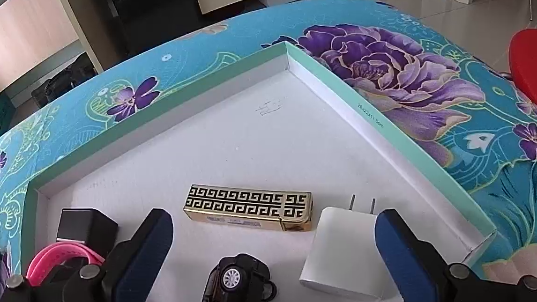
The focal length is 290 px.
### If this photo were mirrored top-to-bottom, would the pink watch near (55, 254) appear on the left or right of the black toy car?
left

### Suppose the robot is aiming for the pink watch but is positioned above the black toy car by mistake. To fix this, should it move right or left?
left

